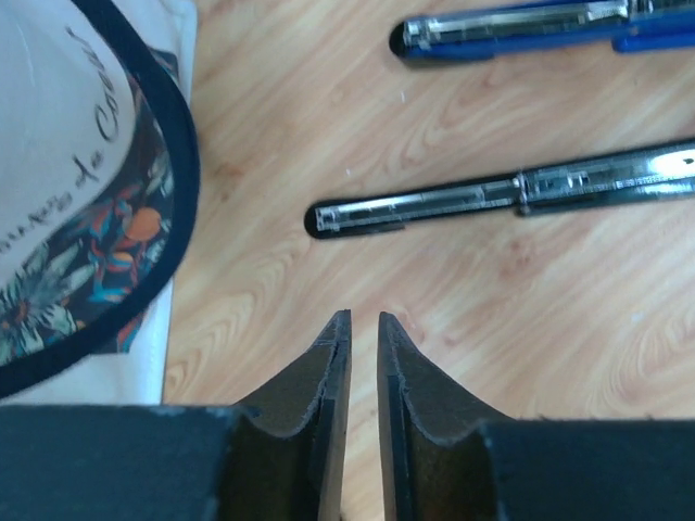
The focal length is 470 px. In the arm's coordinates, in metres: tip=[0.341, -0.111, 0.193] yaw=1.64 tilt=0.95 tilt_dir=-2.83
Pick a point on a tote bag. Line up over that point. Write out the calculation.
Tote bag: pixel (29, 195)
Where the gripper would land: (447, 296)
Gap right in the picture ≈ -0.149 m
Gap up in the picture ≈ 0.045 m
Picture right, in the arm's axes = (cos(yaw), sin(yaw)) = (cos(1.64), sin(1.64)) = (-0.069, 0.998)
Picture up, in the arm's axes = (-sin(yaw), cos(yaw)) = (-0.998, -0.069)
Move = gap right × picture right + gap up × picture up = -0.149 × (-0.069, 0.998) + 0.045 × (-0.998, -0.069) = (-0.035, -0.152) m
New position = tip + move = (0.341, -0.111) + (-0.035, -0.152) = (0.306, -0.263) m
Length of the move = √((-0.035)² + (-0.152)²) = 0.156 m
Lined up already (within 0.02 m)? 0.156 ≥ 0.02, so no
